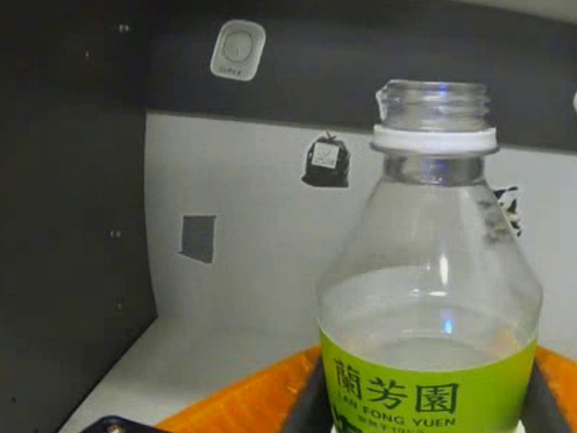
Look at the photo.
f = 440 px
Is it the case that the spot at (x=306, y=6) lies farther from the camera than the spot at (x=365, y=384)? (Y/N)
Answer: Y
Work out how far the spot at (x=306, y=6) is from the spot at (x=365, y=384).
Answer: 0.284 metres
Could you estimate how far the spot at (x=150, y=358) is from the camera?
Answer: 0.325 metres
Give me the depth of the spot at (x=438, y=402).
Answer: 0.094 metres
